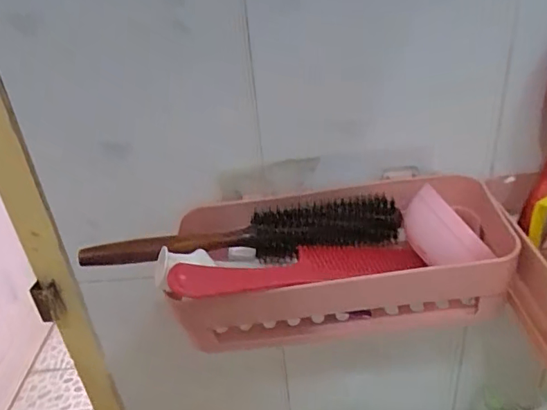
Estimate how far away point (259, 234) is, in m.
0.372
